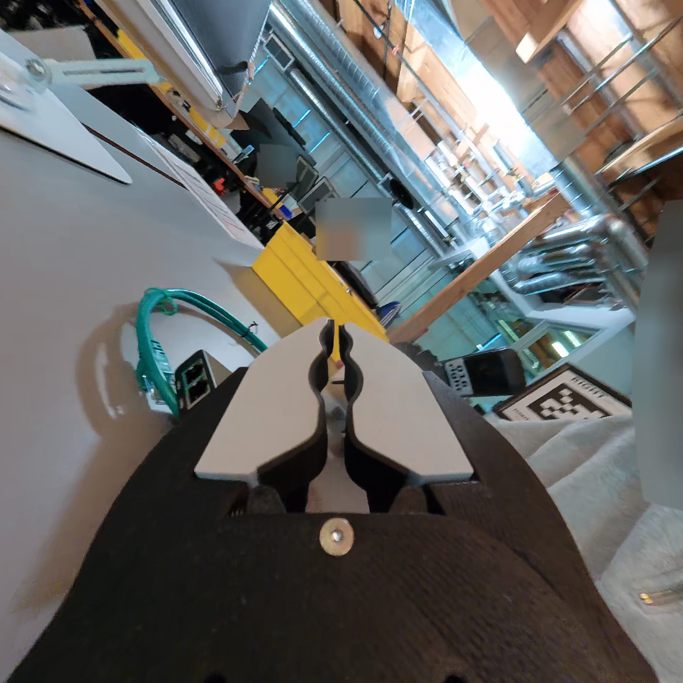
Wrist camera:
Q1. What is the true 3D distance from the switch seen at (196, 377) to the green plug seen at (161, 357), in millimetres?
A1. Estimated: 31 mm.

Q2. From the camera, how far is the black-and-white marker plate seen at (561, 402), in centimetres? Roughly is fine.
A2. Maybe 88 cm.

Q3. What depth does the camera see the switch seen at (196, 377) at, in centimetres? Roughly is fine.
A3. Estimated at 15 cm.

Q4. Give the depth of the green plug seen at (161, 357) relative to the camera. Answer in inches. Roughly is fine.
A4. Roughly 6 in from the viewpoint.

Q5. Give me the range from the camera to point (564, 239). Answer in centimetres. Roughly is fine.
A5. Roughly 253 cm.

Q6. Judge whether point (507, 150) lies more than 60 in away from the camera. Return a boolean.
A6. true

